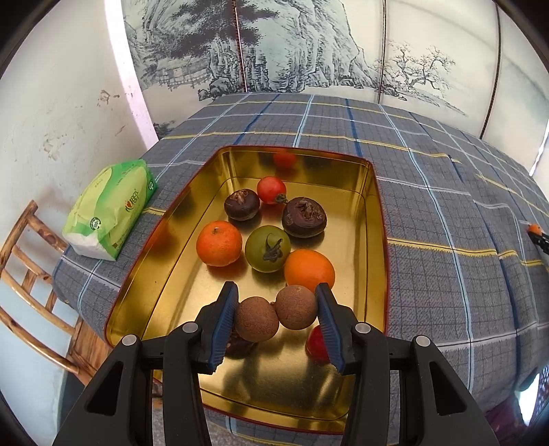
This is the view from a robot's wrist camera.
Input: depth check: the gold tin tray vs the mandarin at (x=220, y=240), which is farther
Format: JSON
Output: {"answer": "mandarin"}
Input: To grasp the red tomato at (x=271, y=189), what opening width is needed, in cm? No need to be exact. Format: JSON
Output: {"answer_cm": 3}
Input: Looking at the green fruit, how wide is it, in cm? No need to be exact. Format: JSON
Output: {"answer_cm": 3}
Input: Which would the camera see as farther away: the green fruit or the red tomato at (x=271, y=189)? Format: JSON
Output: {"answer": "red tomato"}
